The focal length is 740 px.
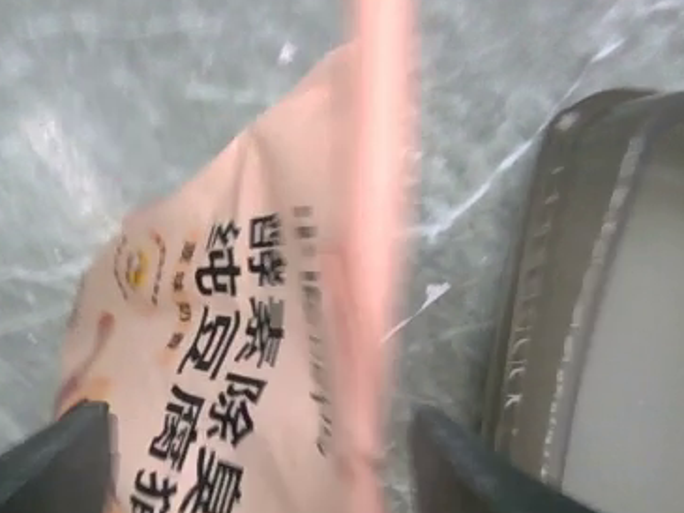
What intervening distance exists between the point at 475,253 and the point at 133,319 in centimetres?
25.2

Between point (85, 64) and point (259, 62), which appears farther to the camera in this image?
point (259, 62)

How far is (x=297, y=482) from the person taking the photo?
0.662 ft

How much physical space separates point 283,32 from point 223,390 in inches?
12.01

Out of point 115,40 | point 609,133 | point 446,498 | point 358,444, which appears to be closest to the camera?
point 446,498

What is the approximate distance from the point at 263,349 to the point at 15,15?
31.4cm

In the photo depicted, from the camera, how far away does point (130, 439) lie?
264mm

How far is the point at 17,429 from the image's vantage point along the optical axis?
1.281 feet

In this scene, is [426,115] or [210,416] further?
[426,115]

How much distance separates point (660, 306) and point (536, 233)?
5.52 inches

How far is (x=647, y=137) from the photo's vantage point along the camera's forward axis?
40.3cm

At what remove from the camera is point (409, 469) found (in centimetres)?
44.7

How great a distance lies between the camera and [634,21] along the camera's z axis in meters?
0.553

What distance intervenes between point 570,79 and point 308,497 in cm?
41.5

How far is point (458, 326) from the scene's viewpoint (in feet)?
1.551

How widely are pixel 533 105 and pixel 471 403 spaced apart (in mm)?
206

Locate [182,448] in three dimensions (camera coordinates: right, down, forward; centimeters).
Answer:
(-5.3, 6.4, 24.0)

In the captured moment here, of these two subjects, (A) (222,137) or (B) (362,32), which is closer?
(B) (362,32)

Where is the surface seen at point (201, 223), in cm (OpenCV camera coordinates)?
(-5.3, -1.2, 27.7)

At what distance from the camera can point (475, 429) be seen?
463 mm

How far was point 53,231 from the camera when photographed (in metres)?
0.417

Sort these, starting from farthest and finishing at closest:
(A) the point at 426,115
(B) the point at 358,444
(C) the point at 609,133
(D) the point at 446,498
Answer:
(A) the point at 426,115
(C) the point at 609,133
(B) the point at 358,444
(D) the point at 446,498

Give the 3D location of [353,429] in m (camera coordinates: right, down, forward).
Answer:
(0.002, 0.035, 0.148)
